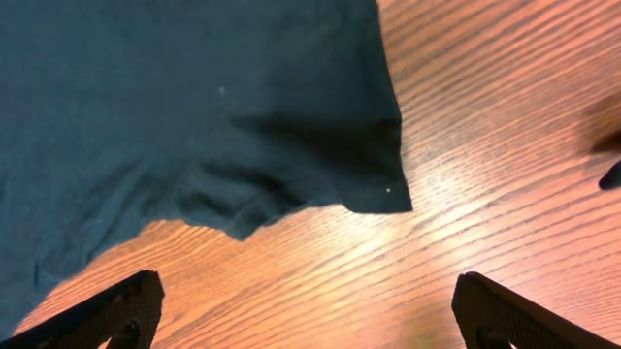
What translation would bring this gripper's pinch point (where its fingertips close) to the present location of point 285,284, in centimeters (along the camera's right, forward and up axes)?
(-1.7, 15.3, -5.3)

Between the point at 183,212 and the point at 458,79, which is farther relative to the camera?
the point at 183,212

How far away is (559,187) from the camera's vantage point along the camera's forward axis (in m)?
0.180

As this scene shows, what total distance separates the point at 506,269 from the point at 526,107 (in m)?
0.116

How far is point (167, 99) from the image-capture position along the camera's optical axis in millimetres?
184

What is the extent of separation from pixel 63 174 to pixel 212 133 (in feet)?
0.403

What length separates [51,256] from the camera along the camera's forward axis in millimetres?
267

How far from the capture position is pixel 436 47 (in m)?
0.153

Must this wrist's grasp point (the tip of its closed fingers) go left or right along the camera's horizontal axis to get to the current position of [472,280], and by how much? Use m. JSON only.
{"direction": "right", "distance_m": 0.045}

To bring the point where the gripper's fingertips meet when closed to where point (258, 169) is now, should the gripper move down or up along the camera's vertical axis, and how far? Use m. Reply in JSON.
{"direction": "up", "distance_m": 0.037}

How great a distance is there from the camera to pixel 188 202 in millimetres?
220

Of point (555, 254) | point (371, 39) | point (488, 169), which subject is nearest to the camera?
point (371, 39)

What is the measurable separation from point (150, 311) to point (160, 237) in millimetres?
167

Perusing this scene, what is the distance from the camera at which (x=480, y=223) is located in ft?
0.651

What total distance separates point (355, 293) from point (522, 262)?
0.384 ft

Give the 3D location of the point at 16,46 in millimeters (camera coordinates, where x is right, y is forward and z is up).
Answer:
(-168, 180, 74)

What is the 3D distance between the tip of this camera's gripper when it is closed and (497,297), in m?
0.050

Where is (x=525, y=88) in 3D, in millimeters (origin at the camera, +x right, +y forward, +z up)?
(110, 157, 43)

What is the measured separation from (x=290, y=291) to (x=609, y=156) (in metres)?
0.221

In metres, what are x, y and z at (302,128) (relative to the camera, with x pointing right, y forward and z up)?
(-0.003, 0.183, 0.026)

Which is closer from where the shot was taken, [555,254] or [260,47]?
[260,47]

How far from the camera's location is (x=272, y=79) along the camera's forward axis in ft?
0.561

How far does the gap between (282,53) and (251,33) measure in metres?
0.019

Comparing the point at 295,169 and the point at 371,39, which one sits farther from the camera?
the point at 295,169

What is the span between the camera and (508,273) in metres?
0.216

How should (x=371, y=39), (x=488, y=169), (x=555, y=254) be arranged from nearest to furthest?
(x=371, y=39) → (x=488, y=169) → (x=555, y=254)

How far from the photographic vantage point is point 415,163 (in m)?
0.184
